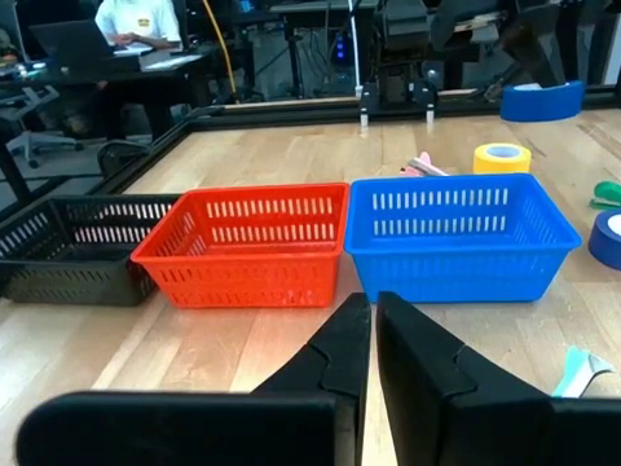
Distance of the point at (519, 184) from the lens?
13.5in, roughly.
which is nearer, the red basket seen at (249, 242) or the point at (485, 297)
The point at (485, 297) sits closer.
The point at (370, 57) or the point at (123, 249), farther from camera?
The point at (370, 57) is further away.
what is distance between the point at (370, 57) and the red basket seen at (249, 242)
I'd say 17.3in.
In this image, which is closer: the point at (78, 315) or the point at (612, 412)?
The point at (612, 412), it seems.
Guess how far the point at (490, 231) is from the lens.
That's 14.6in.
